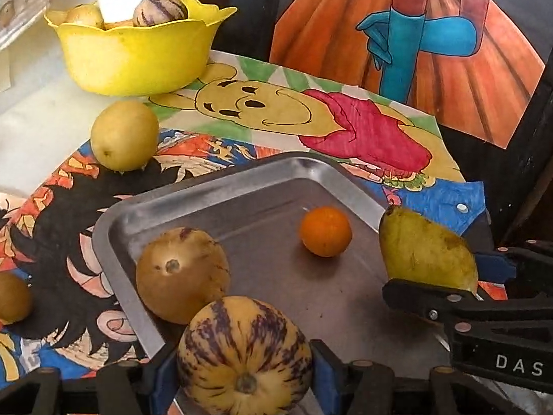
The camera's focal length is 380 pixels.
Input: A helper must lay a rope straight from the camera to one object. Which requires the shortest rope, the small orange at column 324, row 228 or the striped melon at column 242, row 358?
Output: The striped melon
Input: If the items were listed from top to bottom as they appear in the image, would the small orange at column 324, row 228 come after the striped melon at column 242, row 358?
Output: No
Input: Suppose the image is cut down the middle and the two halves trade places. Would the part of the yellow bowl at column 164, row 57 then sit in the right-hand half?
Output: Yes
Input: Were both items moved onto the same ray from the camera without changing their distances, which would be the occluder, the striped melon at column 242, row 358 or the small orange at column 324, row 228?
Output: The striped melon
